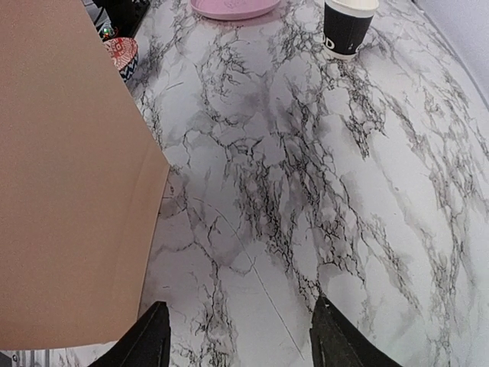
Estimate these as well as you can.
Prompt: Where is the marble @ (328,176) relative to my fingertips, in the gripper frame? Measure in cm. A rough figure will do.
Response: Right: 11 centimeters / down: 4 centimeters / forward: 21 centimeters.

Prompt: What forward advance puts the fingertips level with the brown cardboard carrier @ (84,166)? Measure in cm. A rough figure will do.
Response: Around 8 centimeters.

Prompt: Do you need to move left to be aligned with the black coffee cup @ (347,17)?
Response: No.

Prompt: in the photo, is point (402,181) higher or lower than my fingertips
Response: Higher.

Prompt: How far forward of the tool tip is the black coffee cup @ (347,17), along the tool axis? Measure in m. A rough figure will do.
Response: Around 0.32 meters.

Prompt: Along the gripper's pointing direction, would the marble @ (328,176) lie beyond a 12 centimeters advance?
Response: Yes.

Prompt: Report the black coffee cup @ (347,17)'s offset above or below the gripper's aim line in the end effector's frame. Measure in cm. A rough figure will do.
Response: Up: 17 centimeters.

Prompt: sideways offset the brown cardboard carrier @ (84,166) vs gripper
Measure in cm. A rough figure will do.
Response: Left: 10 centimeters.

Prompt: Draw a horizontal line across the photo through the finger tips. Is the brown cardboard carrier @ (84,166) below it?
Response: No.

